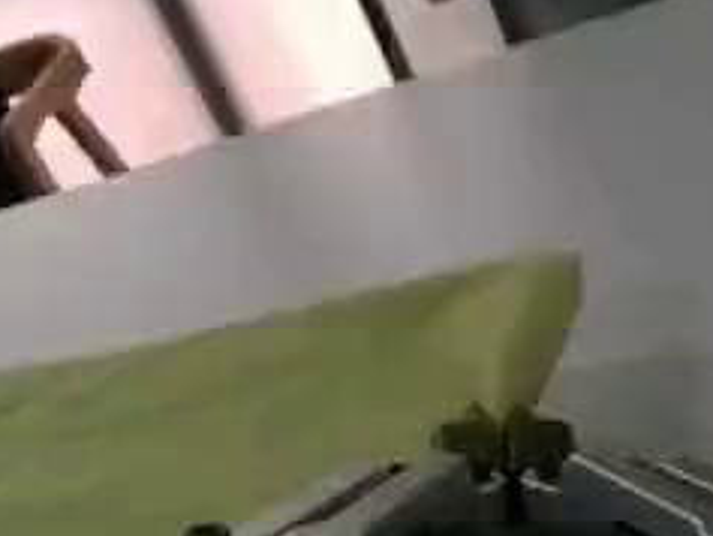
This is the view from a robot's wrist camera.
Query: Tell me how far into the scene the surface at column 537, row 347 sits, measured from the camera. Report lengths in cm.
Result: 25.5 centimeters
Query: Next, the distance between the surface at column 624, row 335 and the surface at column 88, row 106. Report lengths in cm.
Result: 198.0 centimeters
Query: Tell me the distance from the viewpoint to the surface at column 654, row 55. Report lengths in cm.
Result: 43.8 centimeters
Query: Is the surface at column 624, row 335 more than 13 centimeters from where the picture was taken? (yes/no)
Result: Yes
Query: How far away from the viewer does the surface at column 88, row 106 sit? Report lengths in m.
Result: 2.123 meters
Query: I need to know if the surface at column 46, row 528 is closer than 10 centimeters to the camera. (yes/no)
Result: No
